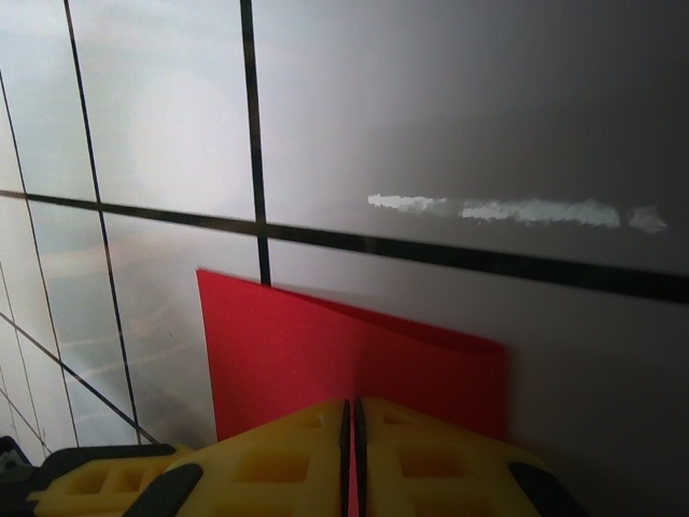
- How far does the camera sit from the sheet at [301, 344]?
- Depth: 4.0 inches.
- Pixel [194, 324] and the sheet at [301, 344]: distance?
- Straight line: 2.0 inches.
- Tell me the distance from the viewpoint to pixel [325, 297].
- 3.7 inches.
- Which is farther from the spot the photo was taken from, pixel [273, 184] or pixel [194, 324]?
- I'd go with pixel [194, 324].
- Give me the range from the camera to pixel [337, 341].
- Estimated at 3.7 inches.
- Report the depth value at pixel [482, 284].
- Looks like 2.8 inches.
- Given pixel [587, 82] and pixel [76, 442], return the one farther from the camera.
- Pixel [76, 442] is further away.
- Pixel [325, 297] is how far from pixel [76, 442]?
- That's roughly 10.4 inches.
